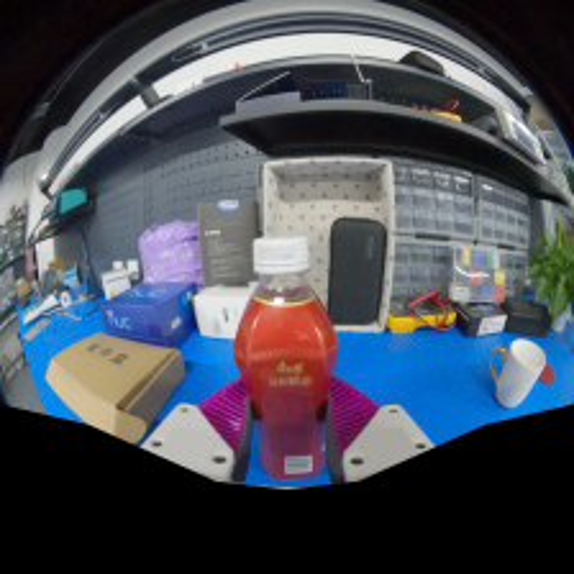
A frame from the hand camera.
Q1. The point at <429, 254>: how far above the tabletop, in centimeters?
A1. around 15.9 cm

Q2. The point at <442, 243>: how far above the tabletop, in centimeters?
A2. around 19.0 cm

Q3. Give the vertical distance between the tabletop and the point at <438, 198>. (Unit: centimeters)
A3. around 30.0 cm

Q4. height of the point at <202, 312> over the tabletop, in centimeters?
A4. around 5.9 cm

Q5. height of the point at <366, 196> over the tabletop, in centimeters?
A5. around 28.8 cm

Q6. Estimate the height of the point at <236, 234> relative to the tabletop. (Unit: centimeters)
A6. around 21.3 cm

